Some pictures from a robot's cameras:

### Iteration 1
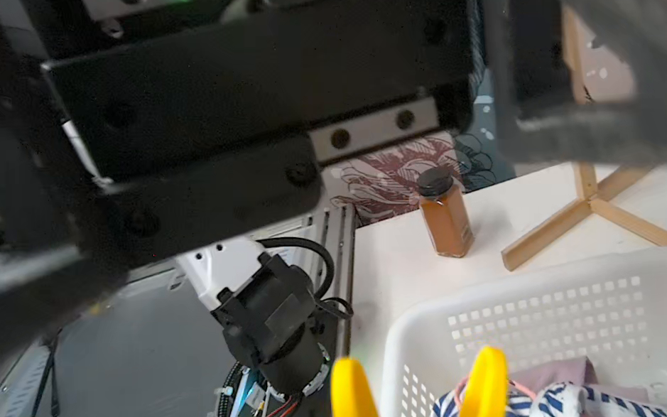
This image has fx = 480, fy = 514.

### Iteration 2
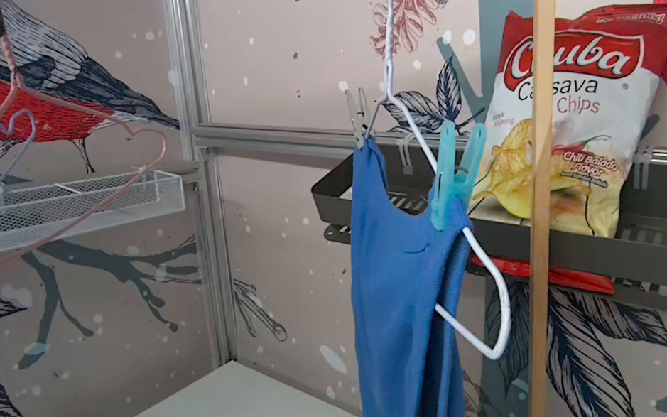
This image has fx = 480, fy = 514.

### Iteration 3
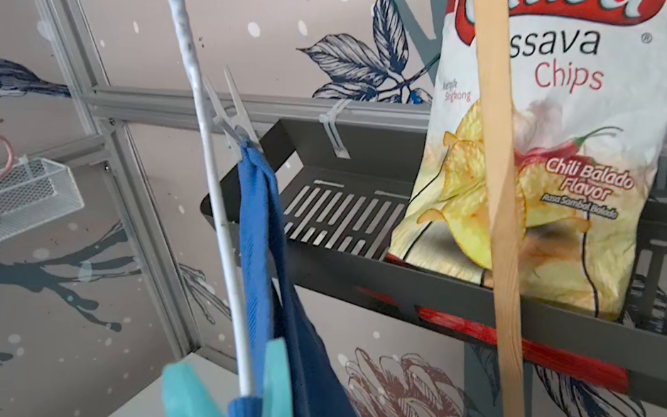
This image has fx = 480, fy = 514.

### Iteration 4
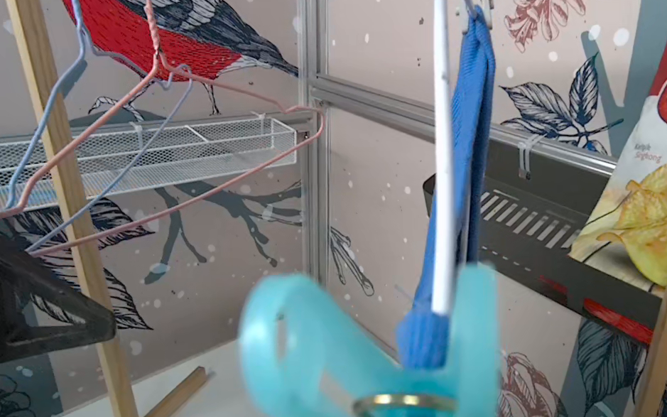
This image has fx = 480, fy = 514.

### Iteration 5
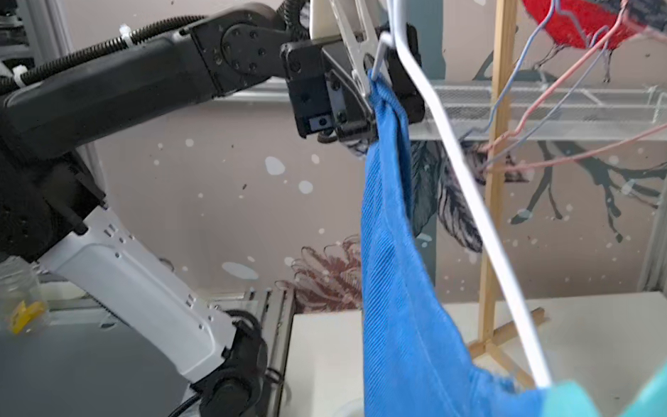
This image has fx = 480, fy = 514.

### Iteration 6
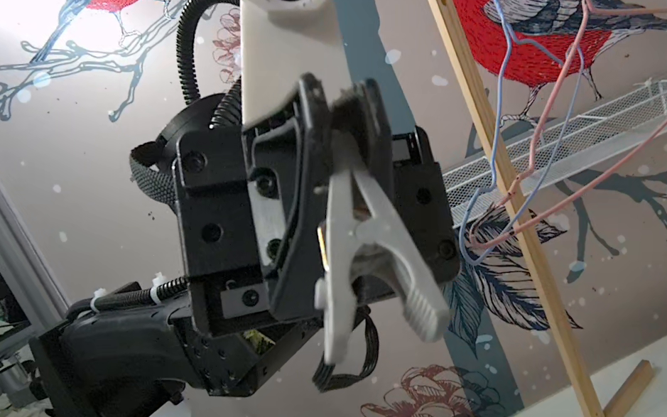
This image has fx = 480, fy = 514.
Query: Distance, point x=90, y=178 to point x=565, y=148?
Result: 0.673m.
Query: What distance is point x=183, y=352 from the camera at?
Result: 0.343m.
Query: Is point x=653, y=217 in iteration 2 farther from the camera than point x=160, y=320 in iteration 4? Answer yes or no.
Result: No.
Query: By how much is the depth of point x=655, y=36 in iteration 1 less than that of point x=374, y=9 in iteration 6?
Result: 0.625m.
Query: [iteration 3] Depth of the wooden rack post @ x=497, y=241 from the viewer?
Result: 0.200m.
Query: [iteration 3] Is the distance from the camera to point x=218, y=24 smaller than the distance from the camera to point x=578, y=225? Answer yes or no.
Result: No.
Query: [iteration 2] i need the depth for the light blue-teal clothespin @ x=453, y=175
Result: 0.244m.
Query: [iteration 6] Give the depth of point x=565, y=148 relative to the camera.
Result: 0.671m.
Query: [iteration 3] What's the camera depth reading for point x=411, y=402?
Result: 0.627m.
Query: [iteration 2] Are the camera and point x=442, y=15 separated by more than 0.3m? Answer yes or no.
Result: Yes.
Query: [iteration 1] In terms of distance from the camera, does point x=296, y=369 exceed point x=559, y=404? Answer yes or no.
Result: Yes.
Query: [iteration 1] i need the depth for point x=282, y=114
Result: 0.126m.
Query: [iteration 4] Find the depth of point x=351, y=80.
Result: 0.842m.
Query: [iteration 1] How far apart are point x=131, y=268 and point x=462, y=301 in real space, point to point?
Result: 0.327m.
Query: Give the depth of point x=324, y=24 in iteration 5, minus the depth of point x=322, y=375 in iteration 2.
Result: -0.537m.
